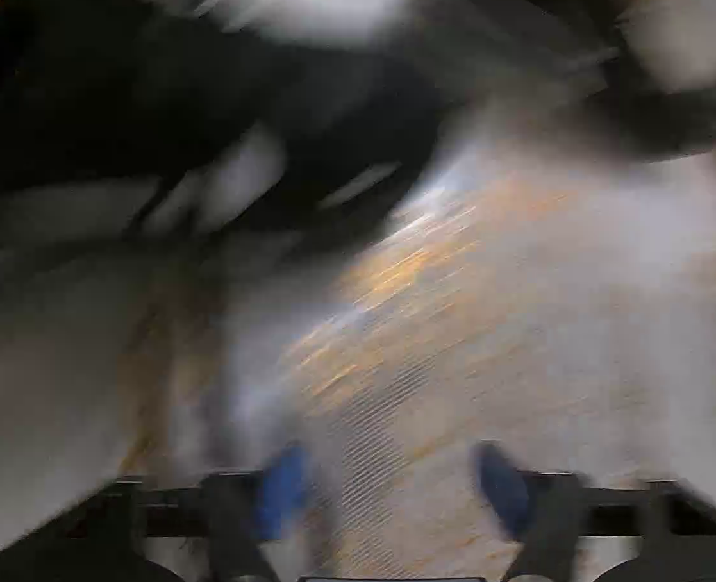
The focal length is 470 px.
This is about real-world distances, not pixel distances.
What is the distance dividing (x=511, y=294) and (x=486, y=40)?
192 millimetres

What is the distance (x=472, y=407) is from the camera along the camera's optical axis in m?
0.221

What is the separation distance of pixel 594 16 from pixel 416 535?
0.337 metres

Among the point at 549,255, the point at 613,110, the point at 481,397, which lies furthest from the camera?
the point at 613,110

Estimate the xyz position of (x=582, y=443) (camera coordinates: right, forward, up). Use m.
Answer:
(0.123, 0.233, -0.083)

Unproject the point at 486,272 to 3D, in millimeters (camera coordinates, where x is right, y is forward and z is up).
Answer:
(69, 253, 11)

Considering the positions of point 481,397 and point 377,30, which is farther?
point 377,30

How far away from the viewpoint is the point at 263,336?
0.204 meters

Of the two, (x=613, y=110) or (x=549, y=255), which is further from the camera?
(x=613, y=110)

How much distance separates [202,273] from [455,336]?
0.124 m

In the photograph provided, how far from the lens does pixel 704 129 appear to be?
1.037 ft

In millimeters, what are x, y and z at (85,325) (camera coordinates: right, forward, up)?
(-117, 181, -12)

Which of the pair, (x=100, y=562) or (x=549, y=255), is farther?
(x=549, y=255)

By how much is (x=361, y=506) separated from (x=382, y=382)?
0.183 ft

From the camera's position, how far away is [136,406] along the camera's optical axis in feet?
0.579

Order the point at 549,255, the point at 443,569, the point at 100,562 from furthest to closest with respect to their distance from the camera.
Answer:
1. the point at 549,255
2. the point at 443,569
3. the point at 100,562

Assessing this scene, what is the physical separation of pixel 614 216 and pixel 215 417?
29.3 centimetres

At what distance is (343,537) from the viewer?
0.181 metres

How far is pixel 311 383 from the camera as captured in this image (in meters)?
0.202

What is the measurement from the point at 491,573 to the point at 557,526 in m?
0.162

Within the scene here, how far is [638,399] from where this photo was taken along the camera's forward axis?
0.843 ft

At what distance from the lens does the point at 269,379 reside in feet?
0.648

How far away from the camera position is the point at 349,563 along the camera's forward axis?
17.7cm
